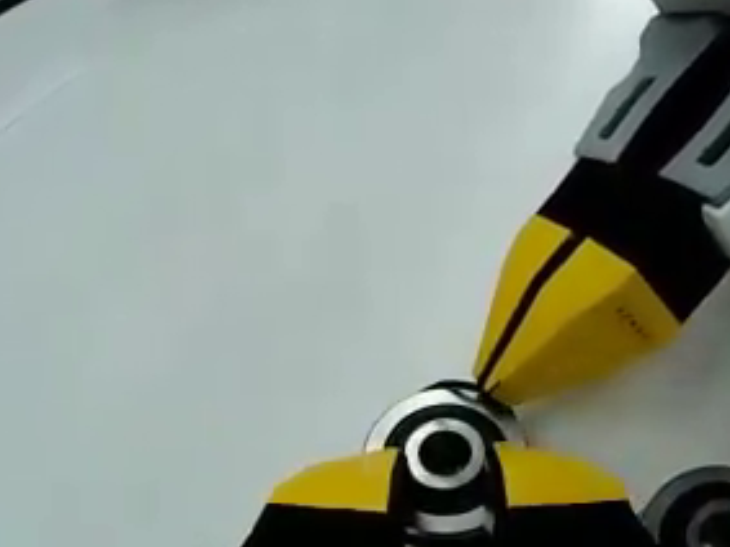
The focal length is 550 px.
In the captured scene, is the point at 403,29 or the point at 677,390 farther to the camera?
the point at 403,29

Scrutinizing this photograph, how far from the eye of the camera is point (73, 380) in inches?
7.43

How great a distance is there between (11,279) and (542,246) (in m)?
0.250

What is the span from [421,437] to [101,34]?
552 mm

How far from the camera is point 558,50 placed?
0.309 m

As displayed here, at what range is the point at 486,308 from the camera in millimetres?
182

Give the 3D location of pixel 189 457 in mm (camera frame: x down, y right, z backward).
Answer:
(59, -57, -161)

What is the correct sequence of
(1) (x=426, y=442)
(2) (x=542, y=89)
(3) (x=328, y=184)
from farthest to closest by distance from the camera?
1. (2) (x=542, y=89)
2. (3) (x=328, y=184)
3. (1) (x=426, y=442)

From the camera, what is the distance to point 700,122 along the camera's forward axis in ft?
0.421

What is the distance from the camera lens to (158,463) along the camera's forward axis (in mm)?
161

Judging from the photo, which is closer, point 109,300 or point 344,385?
point 344,385

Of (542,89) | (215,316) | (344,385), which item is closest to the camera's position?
(344,385)

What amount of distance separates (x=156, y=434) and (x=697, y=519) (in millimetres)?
159

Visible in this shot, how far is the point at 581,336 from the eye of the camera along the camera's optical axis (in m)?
0.113

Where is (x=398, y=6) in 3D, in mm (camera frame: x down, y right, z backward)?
(-212, 21, -399)

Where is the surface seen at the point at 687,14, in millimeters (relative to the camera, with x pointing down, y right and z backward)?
(-78, 96, -131)

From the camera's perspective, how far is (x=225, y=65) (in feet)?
1.197

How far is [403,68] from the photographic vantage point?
1.044ft

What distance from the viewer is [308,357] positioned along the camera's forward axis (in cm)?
18.2

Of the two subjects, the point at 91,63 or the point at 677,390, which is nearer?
the point at 677,390

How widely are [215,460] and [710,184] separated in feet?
0.508

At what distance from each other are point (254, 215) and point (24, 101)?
0.336m

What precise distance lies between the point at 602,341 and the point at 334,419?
3.37 inches
